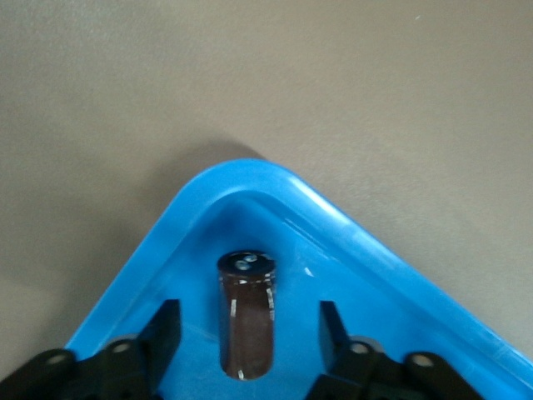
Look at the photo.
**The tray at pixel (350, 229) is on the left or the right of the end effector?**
Looks like right.

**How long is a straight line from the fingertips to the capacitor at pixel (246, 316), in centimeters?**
About 1.4 centimeters straight-line.

